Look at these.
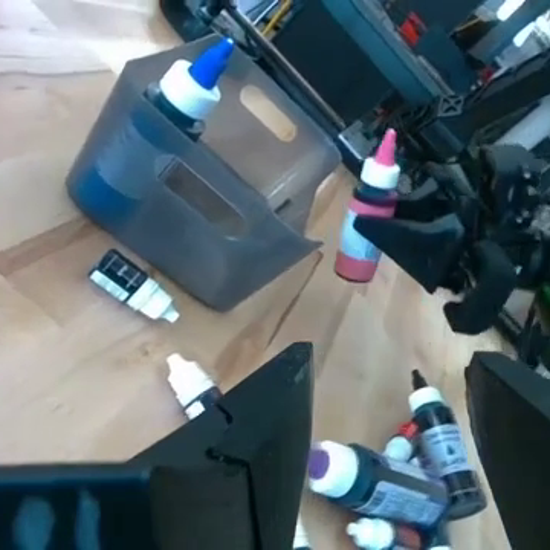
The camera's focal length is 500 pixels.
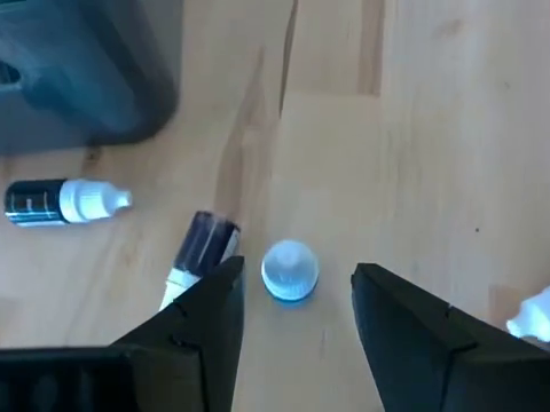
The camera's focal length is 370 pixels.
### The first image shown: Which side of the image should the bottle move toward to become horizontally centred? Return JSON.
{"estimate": "left"}

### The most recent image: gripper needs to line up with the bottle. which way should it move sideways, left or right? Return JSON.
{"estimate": "left"}

